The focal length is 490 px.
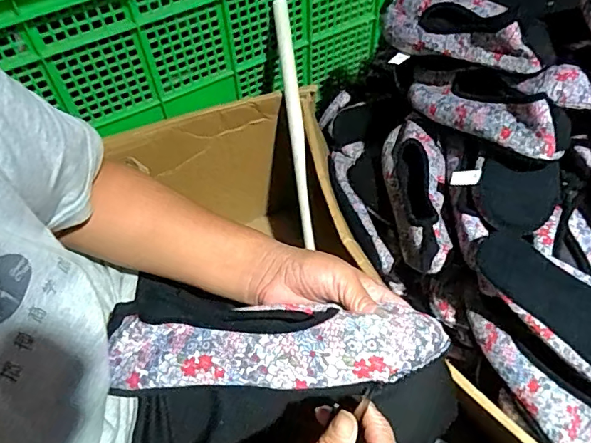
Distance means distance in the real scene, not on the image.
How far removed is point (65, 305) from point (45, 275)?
28 millimetres

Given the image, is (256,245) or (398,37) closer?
(256,245)

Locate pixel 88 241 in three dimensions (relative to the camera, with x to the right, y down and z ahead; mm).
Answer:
(-189, 19, 451)

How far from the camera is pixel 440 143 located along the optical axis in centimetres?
68.8

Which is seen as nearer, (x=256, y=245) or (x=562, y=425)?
(x=256, y=245)

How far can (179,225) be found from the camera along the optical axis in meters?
0.45

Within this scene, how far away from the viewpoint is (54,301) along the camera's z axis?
0.33 m

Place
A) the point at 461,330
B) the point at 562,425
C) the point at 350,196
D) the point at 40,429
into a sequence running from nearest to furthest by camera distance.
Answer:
the point at 40,429 → the point at 562,425 → the point at 461,330 → the point at 350,196

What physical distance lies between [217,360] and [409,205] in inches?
14.87

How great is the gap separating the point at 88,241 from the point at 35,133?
0.432 ft

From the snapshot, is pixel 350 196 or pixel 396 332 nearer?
pixel 396 332

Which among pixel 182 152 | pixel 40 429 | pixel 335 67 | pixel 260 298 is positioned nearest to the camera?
pixel 40 429

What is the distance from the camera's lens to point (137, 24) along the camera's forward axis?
720 millimetres

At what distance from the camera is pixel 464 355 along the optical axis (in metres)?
0.70

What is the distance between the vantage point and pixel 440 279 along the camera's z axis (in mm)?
653

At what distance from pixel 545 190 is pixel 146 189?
44.9cm

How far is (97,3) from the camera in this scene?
2.226 feet

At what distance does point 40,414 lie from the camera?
31.0 centimetres

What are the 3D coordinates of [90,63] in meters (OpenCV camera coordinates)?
(-0.304, -0.236, 0.734)

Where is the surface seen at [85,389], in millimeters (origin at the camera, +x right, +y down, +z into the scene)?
(-144, 115, 338)

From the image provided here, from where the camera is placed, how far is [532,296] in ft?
1.74

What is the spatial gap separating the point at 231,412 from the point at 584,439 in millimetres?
375

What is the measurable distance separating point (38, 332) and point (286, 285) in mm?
189
